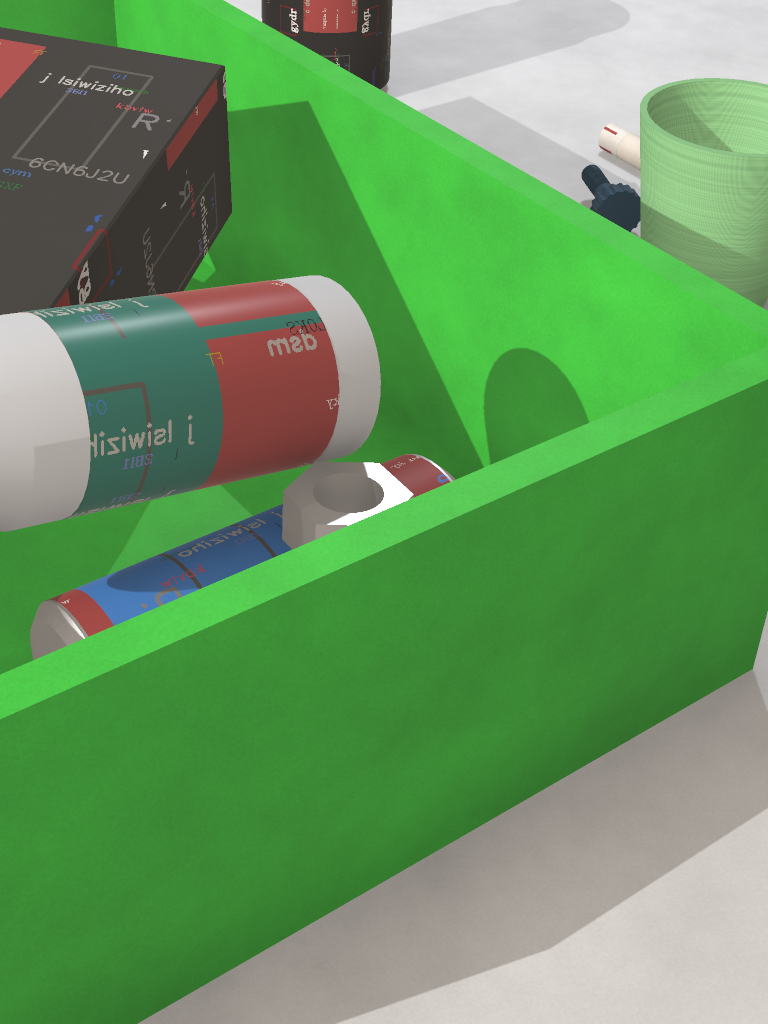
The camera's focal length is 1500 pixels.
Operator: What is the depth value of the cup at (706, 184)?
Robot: Roughly 60.4 centimetres
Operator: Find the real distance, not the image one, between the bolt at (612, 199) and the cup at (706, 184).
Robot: Roughly 9.7 centimetres
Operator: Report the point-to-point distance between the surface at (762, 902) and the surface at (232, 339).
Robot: Roughly 20.9 centimetres
